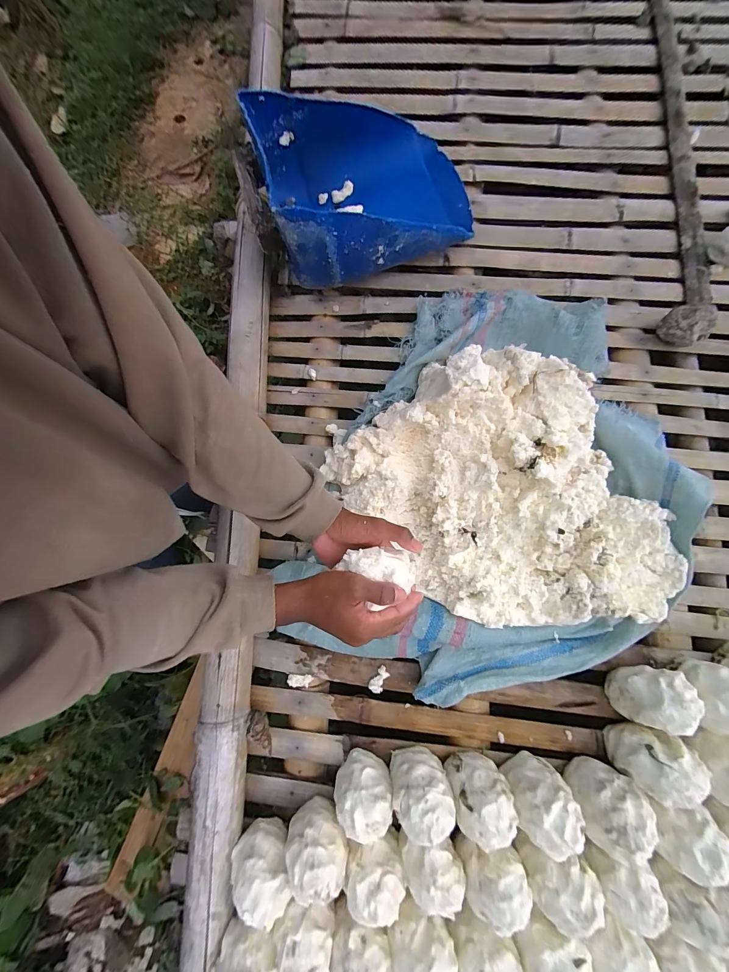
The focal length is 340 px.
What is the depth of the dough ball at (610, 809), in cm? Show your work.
Edges: (589, 757), (630, 860)
Actual span ≈ 15.9 cm
Span in pixels = √((630 - 589)² + (860 - 757)²) = 111 px
Depth = focal length · actual span / span in pixels = 340 · 15.9 / 111 = 48.7 cm
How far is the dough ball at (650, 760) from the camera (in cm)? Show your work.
Edges: (610, 725), (702, 802)
Actual span ≈ 17.5 cm
Span in pixels = √((702 - 610)² + (802 - 725)²) = 120 px
Depth = focal length · actual span / span in pixels = 340 · 17.5 / 120 = 49.6 cm
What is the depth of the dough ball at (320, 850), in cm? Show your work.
Edges: (314, 797), (320, 903)
Actual span ≈ 14.9 cm
Span in pixels = √((320 - 314)² + (903 - 797)²) = 106 px
Depth = focal length · actual span / span in pixels = 340 · 14.9 / 106 = 47.8 cm
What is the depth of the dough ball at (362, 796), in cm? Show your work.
Edges: (356, 748), (369, 844)
Actual span ≈ 14.4 cm
Span in pixels = √((369 - 356)² + (844 - 748)²) = 97 px
Depth = focal length · actual span / span in pixels = 340 · 14.4 / 97 = 50.5 cm
